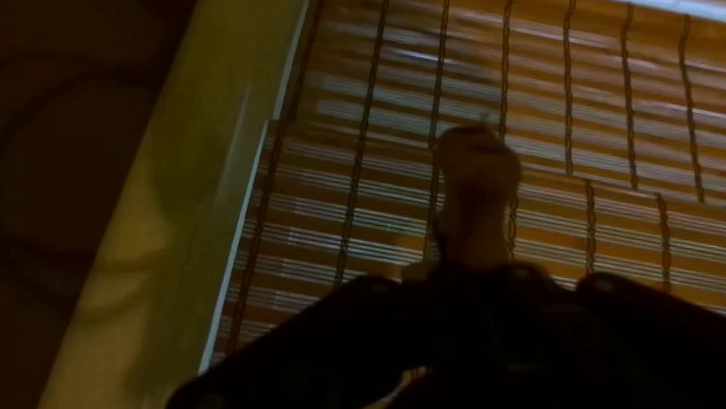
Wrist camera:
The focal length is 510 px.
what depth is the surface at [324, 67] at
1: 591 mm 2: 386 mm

2

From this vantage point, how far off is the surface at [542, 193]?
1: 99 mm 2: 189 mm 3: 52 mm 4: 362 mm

4

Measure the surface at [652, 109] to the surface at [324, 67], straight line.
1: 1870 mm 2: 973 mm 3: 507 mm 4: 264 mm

4

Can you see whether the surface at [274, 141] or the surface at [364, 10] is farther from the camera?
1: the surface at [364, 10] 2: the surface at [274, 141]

1

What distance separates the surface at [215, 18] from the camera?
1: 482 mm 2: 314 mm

2

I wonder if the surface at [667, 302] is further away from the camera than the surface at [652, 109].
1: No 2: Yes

1

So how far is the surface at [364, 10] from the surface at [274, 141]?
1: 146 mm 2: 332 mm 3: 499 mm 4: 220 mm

1

